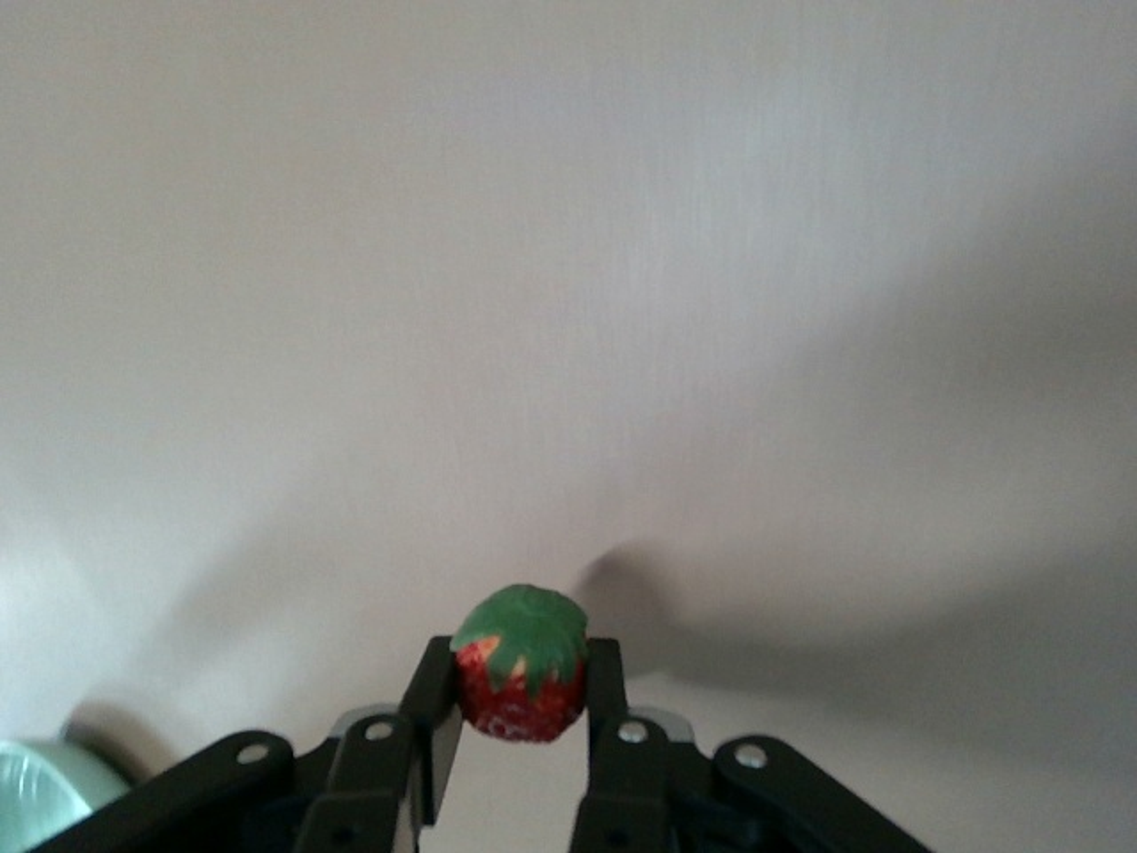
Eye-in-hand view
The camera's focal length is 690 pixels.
Give me the depth of the strawberry located at x=519, y=647.
(1) 140 cm (2) 65 cm (3) 30 cm (4) 14 cm
(4)
Estimate depth: the pale mint plate located at x=73, y=773.
(1) 127 cm (2) 34 cm (3) 18 cm (4) 66 cm
(2)
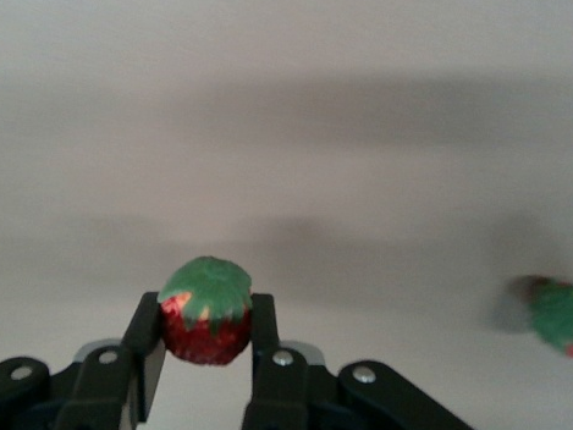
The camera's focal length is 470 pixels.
Give me the depth of the strawberry located at x=204, y=301.
(1) 9 cm (2) 14 cm
(2)
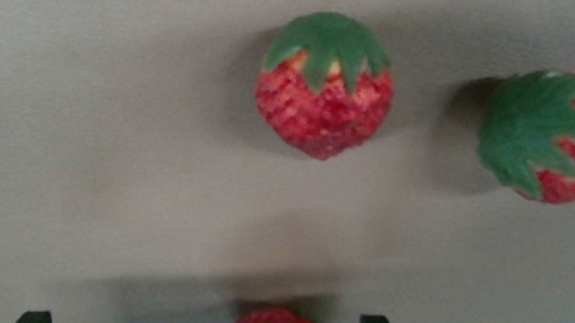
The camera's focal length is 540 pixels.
Give me the depth of the green leafy cap located at x=332, y=37.
(1) 5 cm (2) 2 cm (3) 12 cm
(3)
